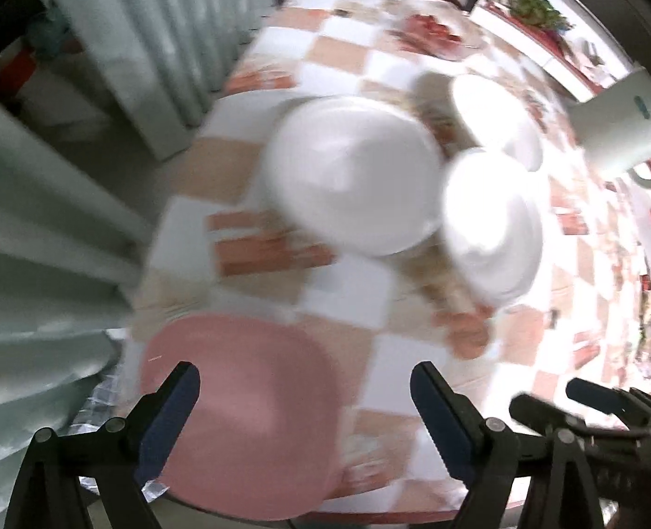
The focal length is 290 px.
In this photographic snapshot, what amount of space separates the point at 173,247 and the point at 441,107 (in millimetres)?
356

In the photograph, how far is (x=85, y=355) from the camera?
518 mm

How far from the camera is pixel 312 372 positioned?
0.228 meters

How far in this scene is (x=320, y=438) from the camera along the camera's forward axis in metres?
0.212

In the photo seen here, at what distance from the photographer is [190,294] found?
0.780 feet

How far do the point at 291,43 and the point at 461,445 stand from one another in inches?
17.19

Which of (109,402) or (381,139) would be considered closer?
(381,139)

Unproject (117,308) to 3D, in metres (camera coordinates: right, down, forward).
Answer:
(-0.597, 0.115, 0.661)

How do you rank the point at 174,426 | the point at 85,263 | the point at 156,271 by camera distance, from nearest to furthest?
the point at 174,426, the point at 156,271, the point at 85,263

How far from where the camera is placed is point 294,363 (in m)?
0.230

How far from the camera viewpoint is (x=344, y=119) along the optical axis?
25.6cm

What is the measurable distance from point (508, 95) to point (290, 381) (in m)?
0.434

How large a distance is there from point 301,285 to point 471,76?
344 millimetres

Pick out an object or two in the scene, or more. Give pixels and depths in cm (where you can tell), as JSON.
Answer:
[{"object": "white kettle", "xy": [624, 128]}, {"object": "wide white dish", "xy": [349, 175], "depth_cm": 26.5}, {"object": "pink plate", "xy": [242, 412], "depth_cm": 22.1}]

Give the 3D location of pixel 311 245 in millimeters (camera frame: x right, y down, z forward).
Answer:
(-13, -18, 261)

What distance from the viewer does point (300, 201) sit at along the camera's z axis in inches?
9.39

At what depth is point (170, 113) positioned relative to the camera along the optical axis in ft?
2.187

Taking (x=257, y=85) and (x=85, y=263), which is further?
(x=85, y=263)
